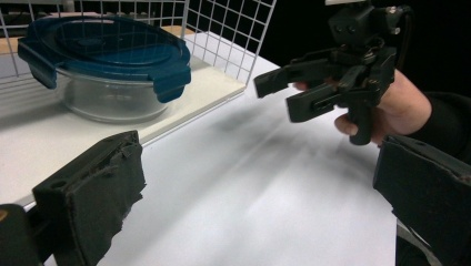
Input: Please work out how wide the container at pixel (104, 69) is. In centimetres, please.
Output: 14.2
